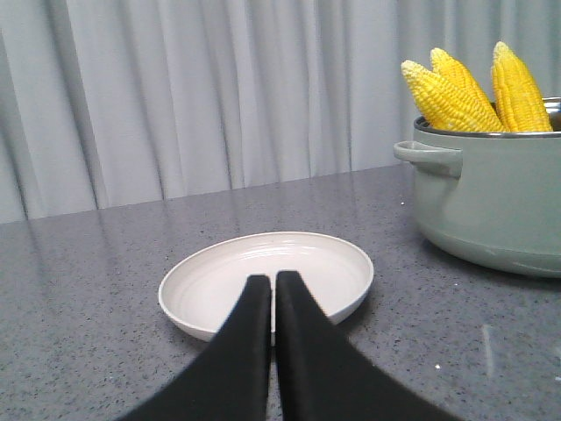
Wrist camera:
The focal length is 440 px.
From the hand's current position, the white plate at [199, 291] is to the left.
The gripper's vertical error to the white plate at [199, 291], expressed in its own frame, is 17.4 centimetres down.
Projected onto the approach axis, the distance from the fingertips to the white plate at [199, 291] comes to 25.7 centimetres.
